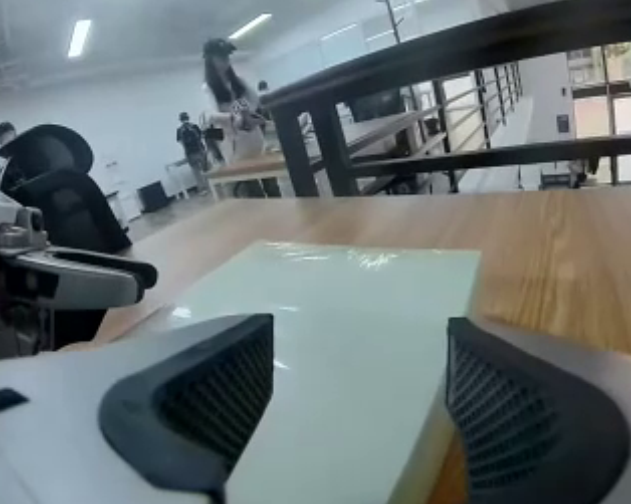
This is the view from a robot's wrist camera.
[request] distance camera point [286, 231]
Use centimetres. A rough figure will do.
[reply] approx. 55 cm
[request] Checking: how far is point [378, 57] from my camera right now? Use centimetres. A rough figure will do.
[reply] approx. 50 cm
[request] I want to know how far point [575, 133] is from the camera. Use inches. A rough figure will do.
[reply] approx. 206 in
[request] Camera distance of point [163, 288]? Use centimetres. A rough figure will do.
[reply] approx. 50 cm
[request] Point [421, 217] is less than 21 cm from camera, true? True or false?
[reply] false
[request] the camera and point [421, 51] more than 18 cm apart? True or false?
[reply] true
